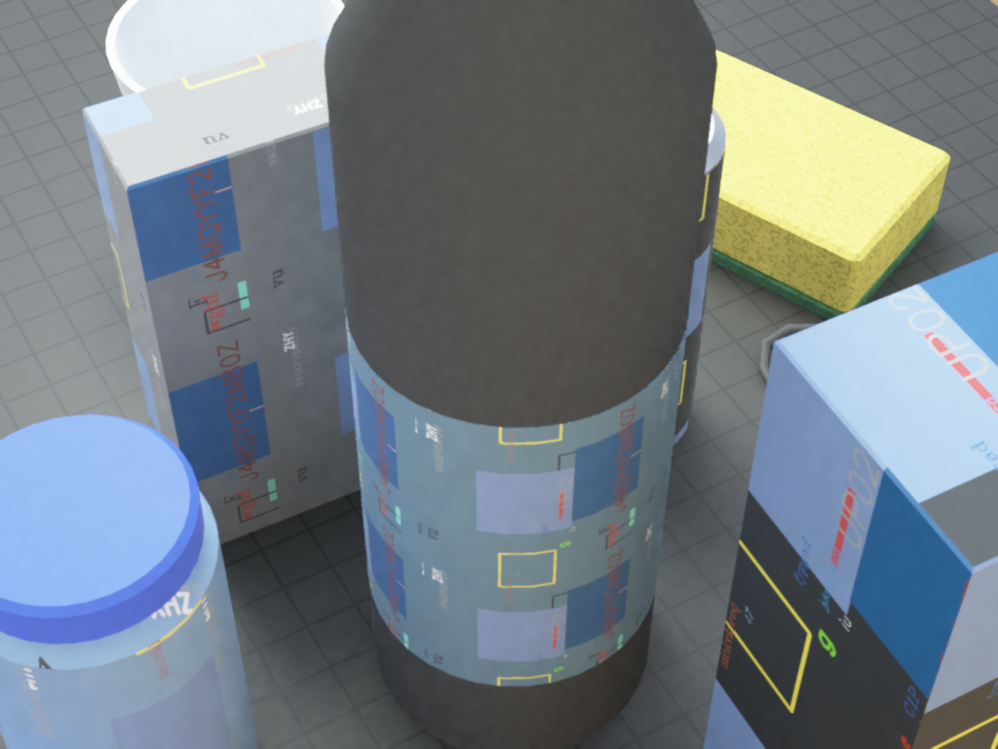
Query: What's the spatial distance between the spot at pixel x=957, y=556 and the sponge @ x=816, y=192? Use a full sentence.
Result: distance from the spot at pixel x=957, y=556 to the sponge @ x=816, y=192 is roughly 31 cm
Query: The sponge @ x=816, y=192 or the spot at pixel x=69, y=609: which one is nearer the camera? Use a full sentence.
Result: Weighing the sponge @ x=816, y=192 against the spot at pixel x=69, y=609 for camera distance, the nearer is the spot at pixel x=69, y=609.
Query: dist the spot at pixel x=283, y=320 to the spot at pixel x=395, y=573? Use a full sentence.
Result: The real-world distance between the spot at pixel x=283, y=320 and the spot at pixel x=395, y=573 is approximately 9 cm.
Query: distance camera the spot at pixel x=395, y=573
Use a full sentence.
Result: The distance from the camera to the spot at pixel x=395, y=573 is 50 cm.
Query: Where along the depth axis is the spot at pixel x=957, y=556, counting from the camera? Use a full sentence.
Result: The distance from the camera to the spot at pixel x=957, y=556 is 36 cm.
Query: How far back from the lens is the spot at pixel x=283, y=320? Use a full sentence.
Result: The camera sees the spot at pixel x=283, y=320 at a depth of 53 cm.
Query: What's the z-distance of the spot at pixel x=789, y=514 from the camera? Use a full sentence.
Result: Measured from the camera, the spot at pixel x=789, y=514 is 43 cm away.
